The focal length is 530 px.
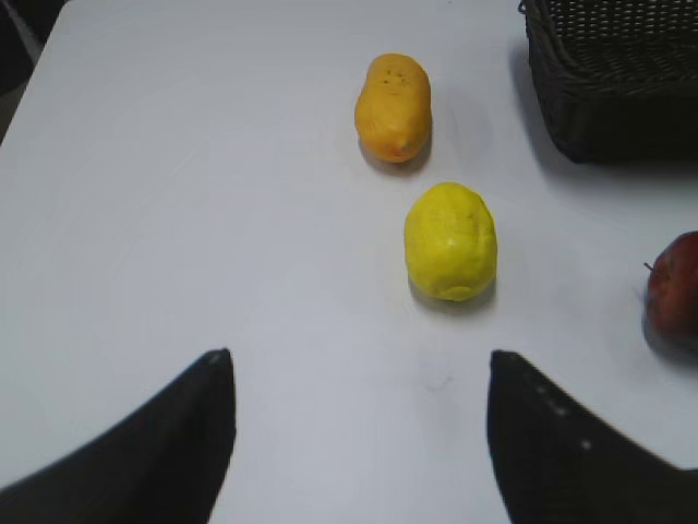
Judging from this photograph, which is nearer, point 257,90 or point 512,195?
point 512,195

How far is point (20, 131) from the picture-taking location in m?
0.530

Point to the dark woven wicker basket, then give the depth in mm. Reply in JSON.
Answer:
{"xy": [611, 76], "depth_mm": 355}

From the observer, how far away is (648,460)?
7.7cm

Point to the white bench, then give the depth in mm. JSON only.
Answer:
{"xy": [165, 218], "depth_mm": 451}

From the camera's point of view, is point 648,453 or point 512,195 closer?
point 648,453

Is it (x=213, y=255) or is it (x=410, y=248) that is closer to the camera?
(x=410, y=248)

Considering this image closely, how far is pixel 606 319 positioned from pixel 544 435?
311 mm

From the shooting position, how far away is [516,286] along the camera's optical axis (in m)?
0.386

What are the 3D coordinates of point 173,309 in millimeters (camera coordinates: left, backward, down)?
(133, -402, 47)

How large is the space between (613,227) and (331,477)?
0.272 m

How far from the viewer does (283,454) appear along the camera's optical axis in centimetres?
33.5

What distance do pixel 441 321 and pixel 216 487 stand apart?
284 millimetres

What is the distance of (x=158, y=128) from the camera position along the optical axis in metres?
0.513

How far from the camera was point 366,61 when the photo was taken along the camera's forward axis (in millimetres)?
539

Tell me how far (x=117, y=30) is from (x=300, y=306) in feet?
1.409

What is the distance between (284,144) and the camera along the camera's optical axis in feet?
1.595

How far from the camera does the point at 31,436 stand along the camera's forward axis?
0.357m

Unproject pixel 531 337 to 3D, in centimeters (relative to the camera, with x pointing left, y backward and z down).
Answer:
(-12.1, -36.3, 6.1)
